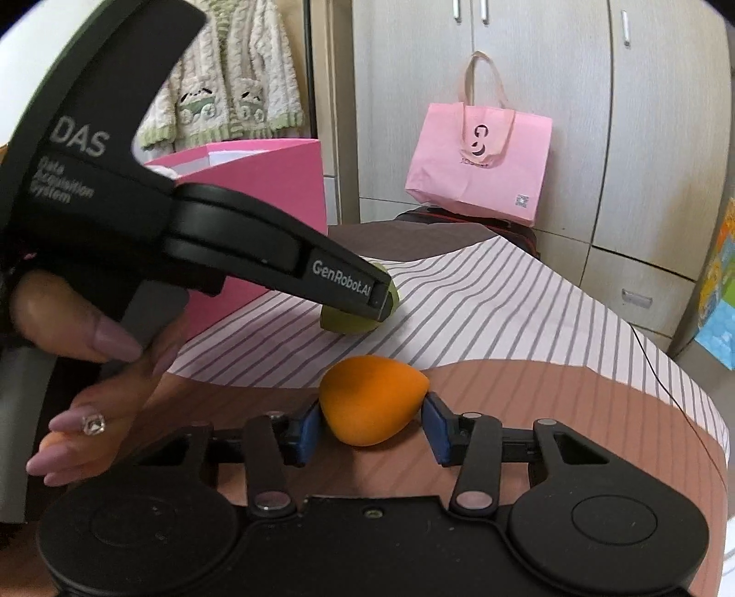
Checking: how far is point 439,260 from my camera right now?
About 337 millimeters
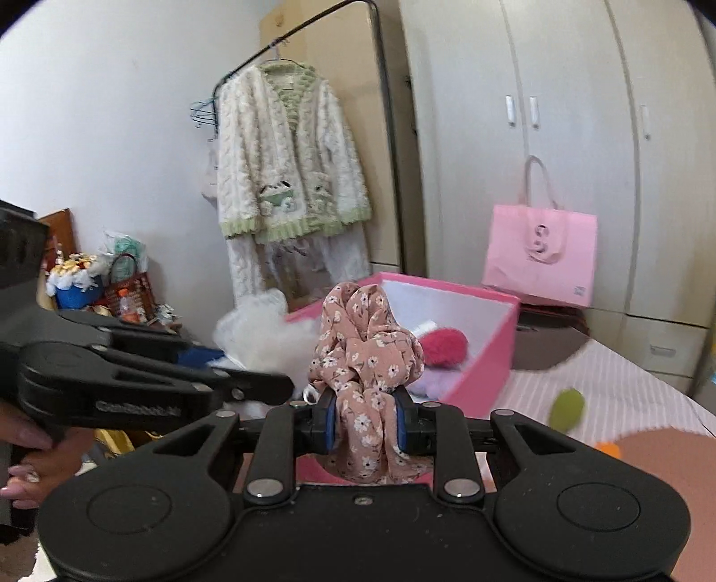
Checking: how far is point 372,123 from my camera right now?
About 1128 millimeters
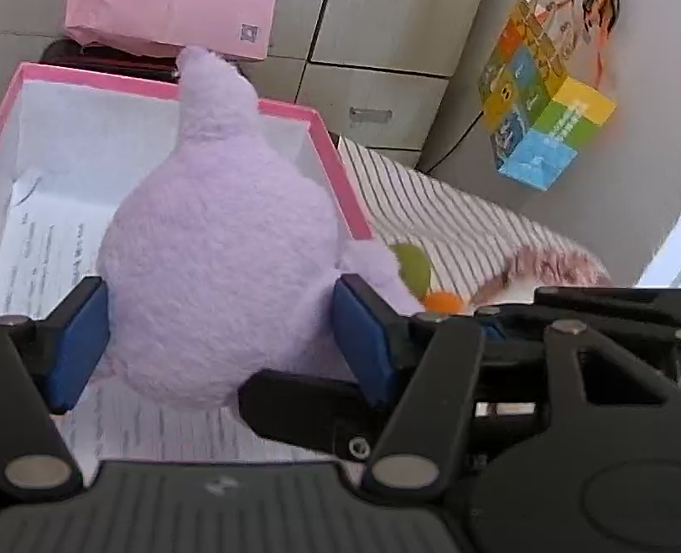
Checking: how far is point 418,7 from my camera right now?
About 1139 millimeters
